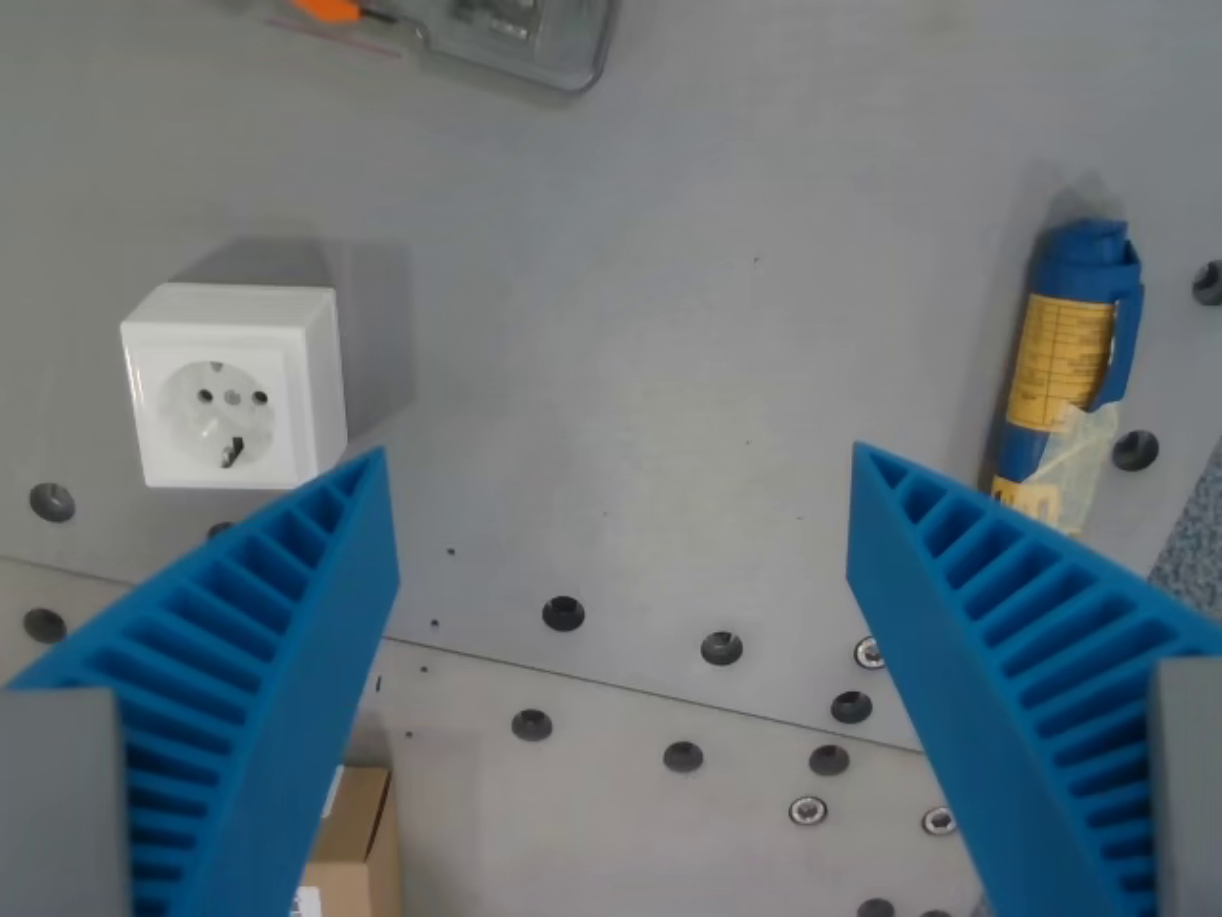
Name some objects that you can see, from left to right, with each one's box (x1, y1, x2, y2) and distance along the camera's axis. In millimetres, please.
- white power socket: [120, 283, 348, 489]; 410 mm
- cardboard box: [292, 768, 403, 917]; 471 mm
- blue yellow cylindrical tube: [991, 220, 1144, 531]; 414 mm

